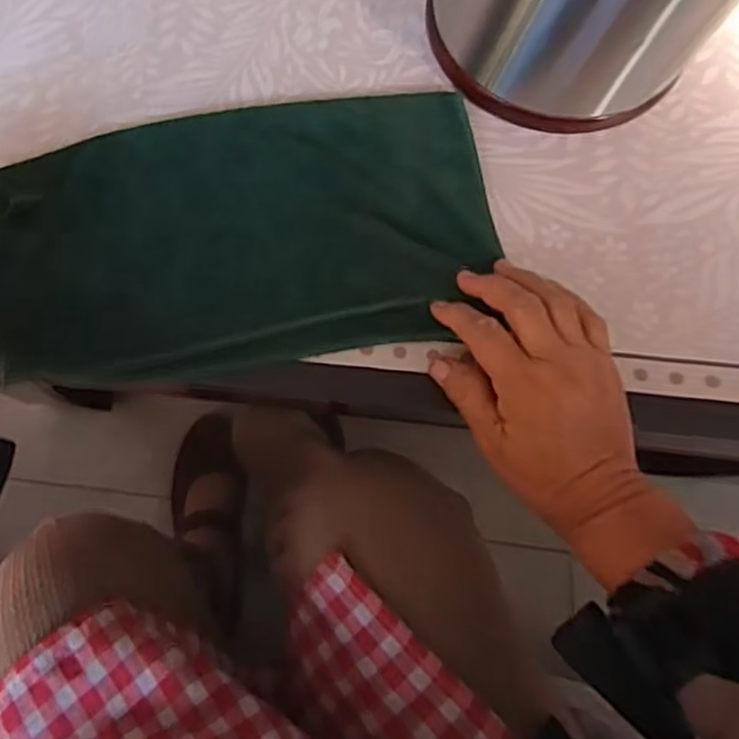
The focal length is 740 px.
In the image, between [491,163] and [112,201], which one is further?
[491,163]

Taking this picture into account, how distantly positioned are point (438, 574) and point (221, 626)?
1.268ft

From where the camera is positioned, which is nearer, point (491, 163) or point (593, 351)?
point (593, 351)

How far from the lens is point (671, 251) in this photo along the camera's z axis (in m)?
0.532

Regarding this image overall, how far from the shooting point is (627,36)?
469mm

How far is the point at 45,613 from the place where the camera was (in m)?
0.452

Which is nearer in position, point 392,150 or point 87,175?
point 87,175

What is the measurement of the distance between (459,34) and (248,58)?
0.153 m

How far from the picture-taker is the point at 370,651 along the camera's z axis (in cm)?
48.4

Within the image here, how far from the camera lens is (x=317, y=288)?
1.651ft

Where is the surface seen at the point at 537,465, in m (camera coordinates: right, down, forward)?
(0.087, 0.045, 0.453)

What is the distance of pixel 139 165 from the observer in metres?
0.473

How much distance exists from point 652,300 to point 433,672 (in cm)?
26.5

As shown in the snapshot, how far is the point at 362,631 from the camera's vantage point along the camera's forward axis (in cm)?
48.4

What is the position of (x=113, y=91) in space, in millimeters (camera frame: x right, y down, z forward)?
(-188, -204, 491)

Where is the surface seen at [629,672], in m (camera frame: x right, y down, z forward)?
(0.128, 0.149, 0.467)

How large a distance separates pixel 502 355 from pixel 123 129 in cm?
29.4

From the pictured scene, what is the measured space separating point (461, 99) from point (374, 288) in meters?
0.149

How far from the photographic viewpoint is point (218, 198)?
1.611 feet

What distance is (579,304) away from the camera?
478mm

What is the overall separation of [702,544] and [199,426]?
62.9 cm
